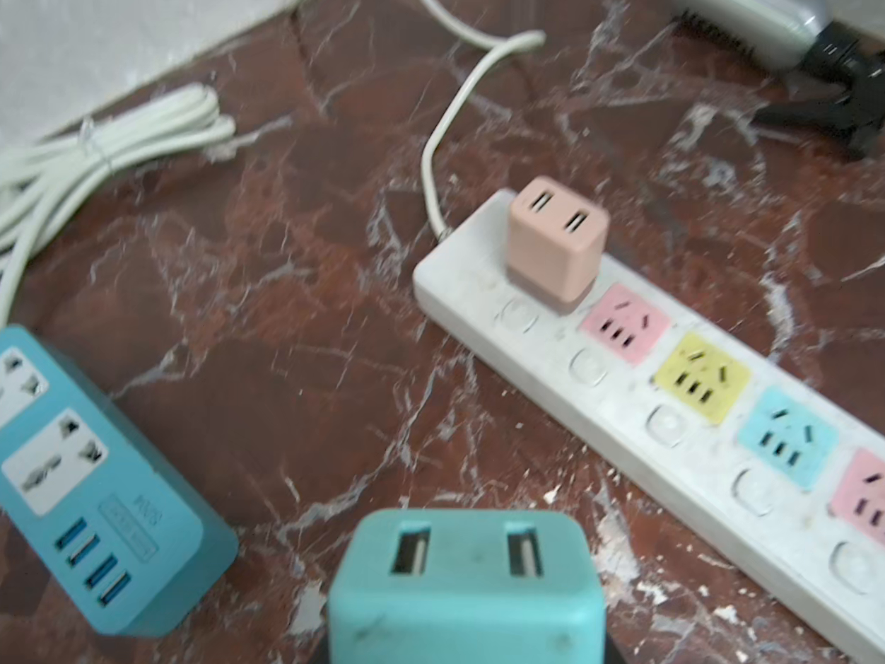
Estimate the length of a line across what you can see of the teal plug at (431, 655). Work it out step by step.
True span: about 3.9 cm
Edges: (330, 655), (604, 655)
Apparent span = 604 - 330 = 274 px
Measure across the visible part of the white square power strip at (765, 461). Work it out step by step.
True span: about 8.1 cm
Edges: (711, 544), (813, 391)
Apparent span = sqrt((813 - 711)^2 + (544 - 391)^2) = 184 px
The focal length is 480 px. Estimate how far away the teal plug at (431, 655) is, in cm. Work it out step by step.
Depth = focal length * true span / apparent span = 480 * 3.9 / 274 = 6.8 cm
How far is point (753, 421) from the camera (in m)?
0.212
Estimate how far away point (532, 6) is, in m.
0.406
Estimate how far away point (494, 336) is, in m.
0.234
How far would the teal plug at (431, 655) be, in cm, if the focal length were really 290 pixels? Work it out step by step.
Depth = focal length * true span / apparent span = 290 * 3.9 / 274 = 4.1 cm
